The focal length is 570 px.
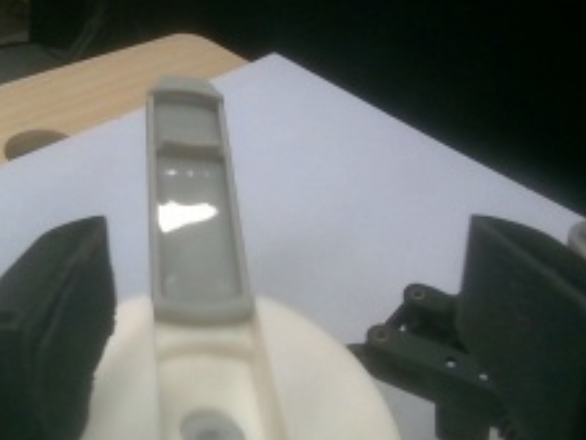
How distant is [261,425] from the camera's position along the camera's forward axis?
0.12 m

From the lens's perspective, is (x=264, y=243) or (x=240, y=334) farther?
(x=264, y=243)

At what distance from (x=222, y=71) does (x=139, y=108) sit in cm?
11.1

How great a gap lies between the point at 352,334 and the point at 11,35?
71.93 inches

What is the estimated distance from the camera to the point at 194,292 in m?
0.14

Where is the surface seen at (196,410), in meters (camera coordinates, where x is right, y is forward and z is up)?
(-0.021, 0.121, -0.041)

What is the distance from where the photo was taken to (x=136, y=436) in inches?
4.19

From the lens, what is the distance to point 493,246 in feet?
0.30

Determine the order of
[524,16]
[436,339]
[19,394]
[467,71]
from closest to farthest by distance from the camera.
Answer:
[19,394]
[436,339]
[524,16]
[467,71]

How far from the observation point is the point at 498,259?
91 millimetres

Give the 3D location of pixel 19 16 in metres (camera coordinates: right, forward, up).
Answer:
(-0.926, 1.820, 0.690)

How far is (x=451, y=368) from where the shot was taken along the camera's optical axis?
180 mm

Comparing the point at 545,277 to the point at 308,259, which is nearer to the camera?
the point at 545,277

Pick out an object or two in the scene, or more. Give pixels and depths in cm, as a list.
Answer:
- grey flip handle (194, 212): 15.2 cm

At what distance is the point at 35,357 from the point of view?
2.53 inches

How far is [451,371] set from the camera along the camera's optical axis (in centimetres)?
17.9

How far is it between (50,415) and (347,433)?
0.07 metres
